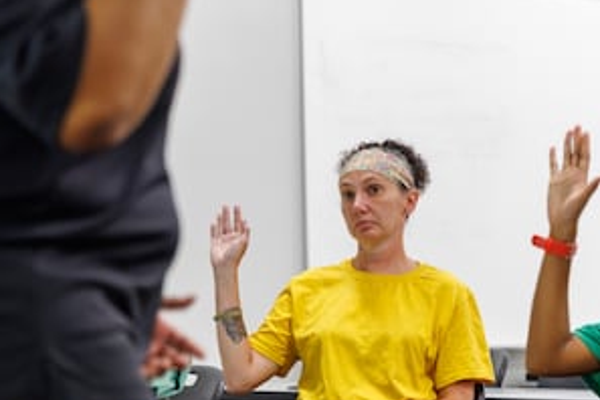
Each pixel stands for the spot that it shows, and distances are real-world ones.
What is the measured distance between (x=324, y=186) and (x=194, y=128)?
48cm

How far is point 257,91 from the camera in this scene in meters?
5.06

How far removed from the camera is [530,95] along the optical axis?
5.51 meters

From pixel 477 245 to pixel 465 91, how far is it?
1.83 feet

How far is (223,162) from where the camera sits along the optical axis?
16.4ft

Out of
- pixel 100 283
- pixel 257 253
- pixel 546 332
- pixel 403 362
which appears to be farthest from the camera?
pixel 257 253

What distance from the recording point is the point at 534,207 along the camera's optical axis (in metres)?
5.43

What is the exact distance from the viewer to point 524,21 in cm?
556

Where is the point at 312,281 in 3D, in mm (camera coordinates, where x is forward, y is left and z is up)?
(3237, -26, -177)

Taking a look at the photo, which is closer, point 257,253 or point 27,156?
point 27,156

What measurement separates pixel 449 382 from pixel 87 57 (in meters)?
2.26

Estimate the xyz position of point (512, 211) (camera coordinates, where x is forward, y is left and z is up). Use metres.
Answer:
(5.38, -0.77, -0.04)

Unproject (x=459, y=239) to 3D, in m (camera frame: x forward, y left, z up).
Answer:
(5.30, -0.57, -0.14)

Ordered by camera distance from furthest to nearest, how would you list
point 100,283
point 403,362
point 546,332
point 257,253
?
point 257,253
point 403,362
point 546,332
point 100,283

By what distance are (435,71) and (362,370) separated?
2433mm

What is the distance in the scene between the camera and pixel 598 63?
566 cm

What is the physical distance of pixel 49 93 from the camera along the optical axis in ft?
2.85

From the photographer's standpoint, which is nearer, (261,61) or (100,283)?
(100,283)

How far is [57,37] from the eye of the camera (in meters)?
0.87

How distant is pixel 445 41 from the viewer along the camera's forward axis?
212 inches

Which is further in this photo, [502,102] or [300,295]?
[502,102]

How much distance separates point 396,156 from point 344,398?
62 cm

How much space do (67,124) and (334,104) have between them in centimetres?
426
